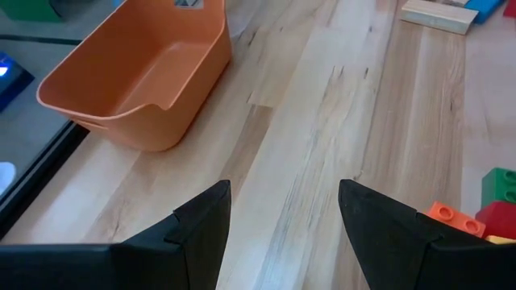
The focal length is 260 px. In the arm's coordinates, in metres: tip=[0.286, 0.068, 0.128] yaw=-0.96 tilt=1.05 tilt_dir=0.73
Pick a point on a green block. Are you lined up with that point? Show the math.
Green block: at (498, 181)
Where the gripper would land if lowered straight down: (305, 268)
Offset right in the picture ≈ 0.145 m
Offset up in the picture ≈ 0.045 m
Picture right, in the arm's axes = (cos(yaw), sin(yaw)) = (cos(-0.96), sin(-0.96)) = (0.574, -0.819)
Picture up, in the arm's axes = (-sin(yaw), cos(yaw)) = (0.819, 0.574)
Move = offset right × picture right + offset up × picture up = 0.145 × (0.574, -0.819) + 0.045 × (0.819, 0.574) = (0.120, -0.093) m
Goal = tip + move = (0.286, 0.068) + (0.120, -0.093) = (0.406, -0.025) m
Length of the move = √(0.120² + (-0.093)²) = 0.152 m
Lined up (within 0.02 m)? 0.152 ≥ 0.02, so no
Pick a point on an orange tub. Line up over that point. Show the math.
Orange tub: at (130, 84)
Where the gripper would land if lowered straight down: (305, 268)
Offset right in the picture ≈ -0.208 m
Offset up in the picture ≈ 0.233 m
Picture right, in the arm's axes = (cos(yaw), sin(yaw)) = (cos(-0.96), sin(-0.96)) = (0.574, -0.819)
Picture up, in the arm's axes = (-sin(yaw), cos(yaw)) = (0.819, 0.574)
Move = offset right × picture right + offset up × picture up = -0.208 × (0.574, -0.819) + 0.233 × (0.819, 0.574) = (0.071, 0.304) m
Goal = tip + move = (0.286, 0.068) + (0.071, 0.304) = (0.357, 0.372) m
Length of the move = √(0.071² + 0.304²) = 0.312 m
Lined up to begin with (within 0.02 m)? 0.312 ≥ 0.02, so no
